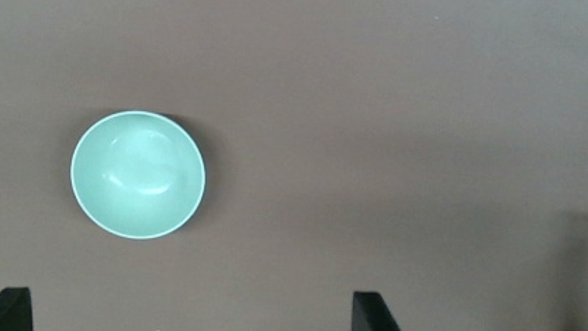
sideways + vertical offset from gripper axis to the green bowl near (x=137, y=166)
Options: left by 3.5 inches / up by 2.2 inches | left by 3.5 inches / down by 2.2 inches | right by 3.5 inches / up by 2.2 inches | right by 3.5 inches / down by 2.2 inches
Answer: left by 3.5 inches / down by 2.2 inches
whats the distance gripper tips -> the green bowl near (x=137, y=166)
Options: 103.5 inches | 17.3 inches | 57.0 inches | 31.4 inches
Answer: 17.3 inches
